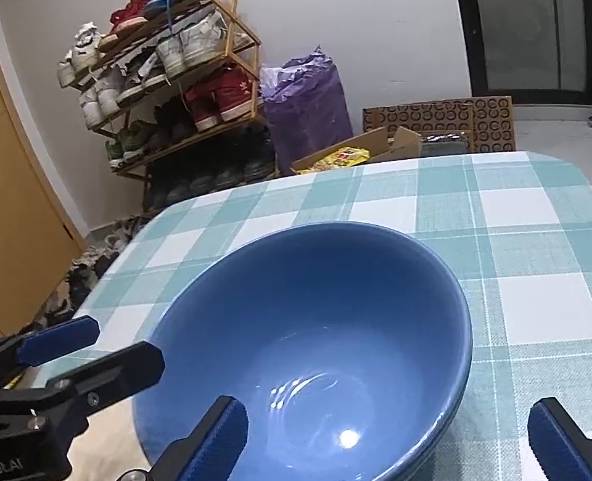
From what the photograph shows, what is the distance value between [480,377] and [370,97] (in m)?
1.148

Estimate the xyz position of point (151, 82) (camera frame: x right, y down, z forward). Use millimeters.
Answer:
(-474, -499, 1056)

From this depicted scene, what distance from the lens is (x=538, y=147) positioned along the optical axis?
133.0cm

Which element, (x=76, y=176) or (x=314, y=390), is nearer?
(x=314, y=390)

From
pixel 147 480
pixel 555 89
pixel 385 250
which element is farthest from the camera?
pixel 555 89

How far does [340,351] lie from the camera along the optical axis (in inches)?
9.00

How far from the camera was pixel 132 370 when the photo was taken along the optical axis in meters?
0.141

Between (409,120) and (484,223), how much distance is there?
35.45 inches

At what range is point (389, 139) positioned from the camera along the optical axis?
1.106 meters

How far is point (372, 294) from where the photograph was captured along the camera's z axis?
0.219 meters

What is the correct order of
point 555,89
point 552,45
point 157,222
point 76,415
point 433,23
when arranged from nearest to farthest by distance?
point 76,415 < point 157,222 < point 433,23 < point 552,45 < point 555,89

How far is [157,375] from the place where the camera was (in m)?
0.151

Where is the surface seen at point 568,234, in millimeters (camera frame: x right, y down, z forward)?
(251, -14, 289)

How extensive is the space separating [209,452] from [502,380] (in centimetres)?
20.1

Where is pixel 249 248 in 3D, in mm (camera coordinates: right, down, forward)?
(-30, 4, 239)

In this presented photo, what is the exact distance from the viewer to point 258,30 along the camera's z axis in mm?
1157

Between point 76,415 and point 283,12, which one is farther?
point 283,12

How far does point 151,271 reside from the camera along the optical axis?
1.653 ft

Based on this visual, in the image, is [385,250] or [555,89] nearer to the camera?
[385,250]

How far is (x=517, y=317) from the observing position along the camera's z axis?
0.240 meters

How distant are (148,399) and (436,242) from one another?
284 mm

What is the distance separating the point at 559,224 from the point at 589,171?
1.171 meters

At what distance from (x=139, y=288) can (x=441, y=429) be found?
453 millimetres
